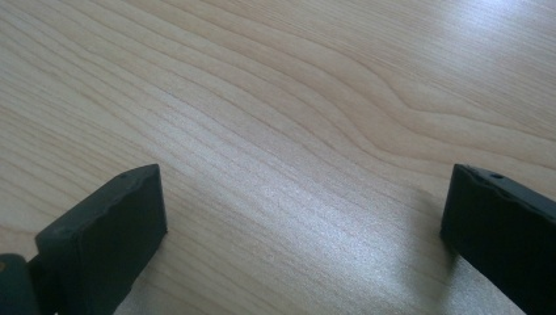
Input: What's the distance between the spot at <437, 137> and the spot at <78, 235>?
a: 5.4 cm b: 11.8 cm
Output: b
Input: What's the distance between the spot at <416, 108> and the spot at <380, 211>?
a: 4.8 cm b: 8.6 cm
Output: a
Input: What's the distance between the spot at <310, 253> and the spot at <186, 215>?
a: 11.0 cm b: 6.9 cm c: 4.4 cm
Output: c
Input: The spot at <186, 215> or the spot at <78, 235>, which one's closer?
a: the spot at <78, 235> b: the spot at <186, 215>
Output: a
